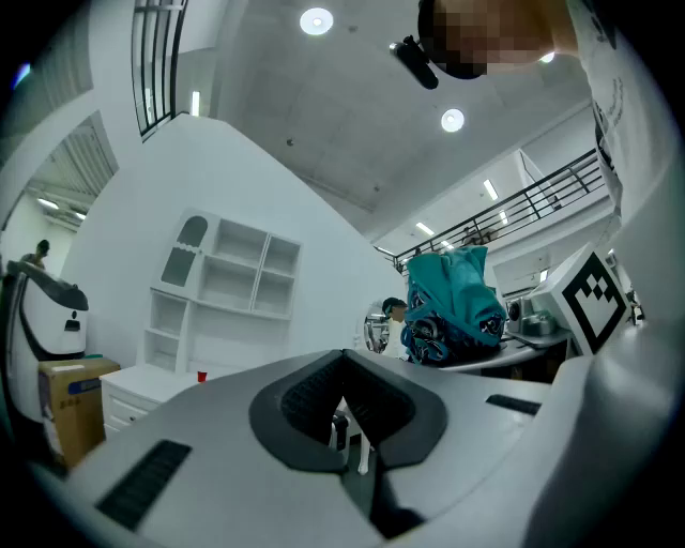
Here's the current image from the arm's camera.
1. The point at (299, 164) nearer to the lens than the point at (238, 137)? Write 1 for yes and 0 for no.
0
2. Check which of the point at (334, 178) and the point at (287, 279) is farther from the camera.
The point at (334, 178) is deeper.
3. Estimate how far from the lens the point at (223, 294) is.
Roughly 3.8 feet.
4. Compute the depth of the point at (347, 256) in camera coordinates.
6.6 feet.
